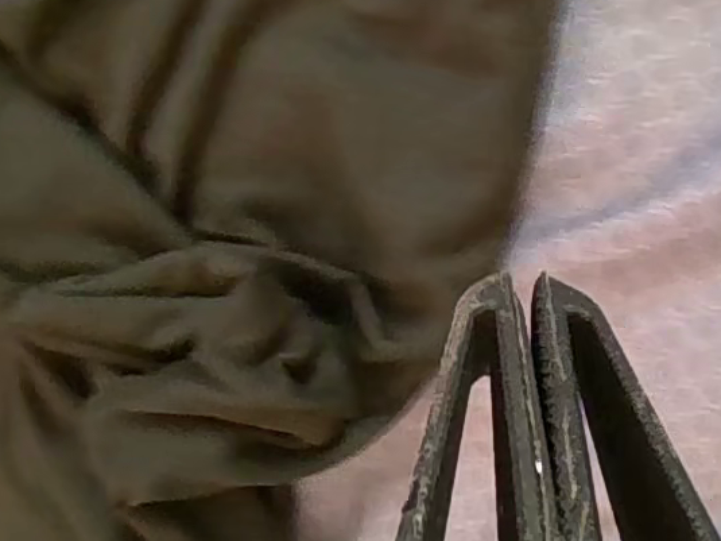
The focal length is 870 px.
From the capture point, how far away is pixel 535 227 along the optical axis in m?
0.221

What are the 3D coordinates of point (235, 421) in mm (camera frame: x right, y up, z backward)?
(-30, -38, -219)

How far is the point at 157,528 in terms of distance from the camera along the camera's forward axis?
0.245 m

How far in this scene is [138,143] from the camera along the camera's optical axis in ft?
0.833

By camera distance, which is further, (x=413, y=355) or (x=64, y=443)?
(x=64, y=443)

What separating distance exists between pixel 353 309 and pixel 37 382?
4.81 inches

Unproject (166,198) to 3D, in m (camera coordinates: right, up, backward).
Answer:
(-0.053, 0.020, -0.251)

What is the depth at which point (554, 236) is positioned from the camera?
0.712 feet

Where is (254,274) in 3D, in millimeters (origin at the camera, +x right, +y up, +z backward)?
(-25, -1, -213)

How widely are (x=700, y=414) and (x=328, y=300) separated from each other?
0.333ft

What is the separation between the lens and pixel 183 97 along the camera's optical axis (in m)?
0.241

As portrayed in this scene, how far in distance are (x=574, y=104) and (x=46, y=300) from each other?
148 mm

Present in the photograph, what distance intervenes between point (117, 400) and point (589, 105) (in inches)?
5.39

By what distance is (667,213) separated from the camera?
0.665ft

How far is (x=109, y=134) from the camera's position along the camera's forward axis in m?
0.255

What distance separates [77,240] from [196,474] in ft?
0.262

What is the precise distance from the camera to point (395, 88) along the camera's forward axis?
8.55 inches

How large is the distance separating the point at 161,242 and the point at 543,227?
10.6 cm

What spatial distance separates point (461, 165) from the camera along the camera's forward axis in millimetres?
210

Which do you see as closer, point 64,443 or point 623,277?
point 623,277

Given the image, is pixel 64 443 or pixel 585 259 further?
pixel 64 443
